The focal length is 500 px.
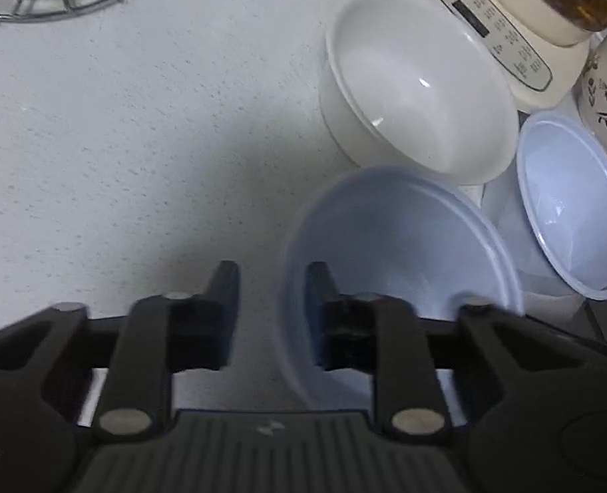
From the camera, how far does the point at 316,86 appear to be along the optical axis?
26.6 cm

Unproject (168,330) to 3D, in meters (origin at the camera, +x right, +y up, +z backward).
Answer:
(-0.026, -0.017, -0.093)

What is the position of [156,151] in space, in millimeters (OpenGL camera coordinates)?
(-67, 42, -216)

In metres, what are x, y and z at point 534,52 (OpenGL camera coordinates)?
(0.171, 0.133, -0.314)

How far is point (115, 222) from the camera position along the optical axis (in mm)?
200

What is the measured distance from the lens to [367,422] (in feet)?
0.217

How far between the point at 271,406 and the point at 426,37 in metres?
0.218

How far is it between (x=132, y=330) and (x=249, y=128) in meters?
0.169

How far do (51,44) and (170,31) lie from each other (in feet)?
0.210

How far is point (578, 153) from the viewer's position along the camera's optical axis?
0.302m

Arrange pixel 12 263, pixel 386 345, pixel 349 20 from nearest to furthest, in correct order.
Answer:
pixel 386 345 < pixel 12 263 < pixel 349 20

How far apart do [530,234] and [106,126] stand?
0.714 ft

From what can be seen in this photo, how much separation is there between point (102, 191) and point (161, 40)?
0.090 meters

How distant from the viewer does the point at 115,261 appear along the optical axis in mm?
196

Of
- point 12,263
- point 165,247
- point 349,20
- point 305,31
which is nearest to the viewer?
point 12,263

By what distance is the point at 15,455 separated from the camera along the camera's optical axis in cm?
5.2

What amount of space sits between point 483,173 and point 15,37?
0.801 feet

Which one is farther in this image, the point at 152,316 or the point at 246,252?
the point at 246,252

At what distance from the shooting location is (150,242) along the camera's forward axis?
0.204 m

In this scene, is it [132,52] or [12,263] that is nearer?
[12,263]

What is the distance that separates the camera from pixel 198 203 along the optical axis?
0.715 ft

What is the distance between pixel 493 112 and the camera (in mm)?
260

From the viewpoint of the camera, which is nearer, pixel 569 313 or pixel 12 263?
pixel 12 263
